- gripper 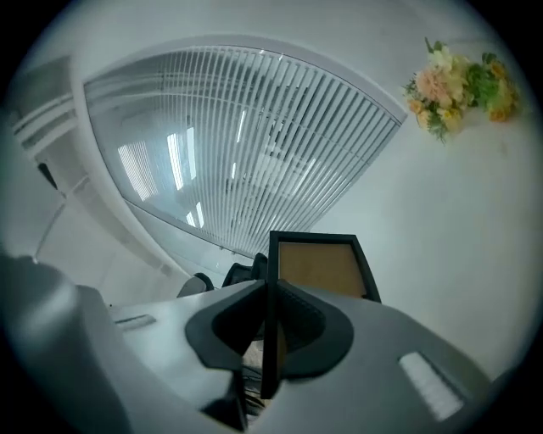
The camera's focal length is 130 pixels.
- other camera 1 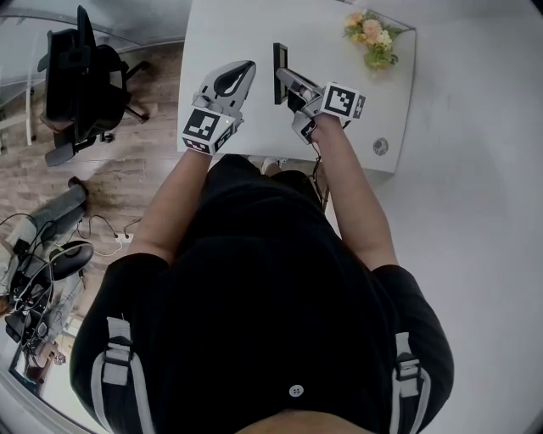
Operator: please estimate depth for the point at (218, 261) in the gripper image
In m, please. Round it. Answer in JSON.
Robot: {"result_m": 1.29}
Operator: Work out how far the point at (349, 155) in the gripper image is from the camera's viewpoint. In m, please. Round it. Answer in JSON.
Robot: {"result_m": 0.34}
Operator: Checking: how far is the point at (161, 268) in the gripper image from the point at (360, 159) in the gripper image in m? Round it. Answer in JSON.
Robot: {"result_m": 5.40}
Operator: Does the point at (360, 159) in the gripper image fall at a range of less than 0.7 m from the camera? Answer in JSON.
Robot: {"result": true}
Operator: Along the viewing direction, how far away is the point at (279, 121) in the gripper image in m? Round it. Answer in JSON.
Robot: {"result_m": 0.33}
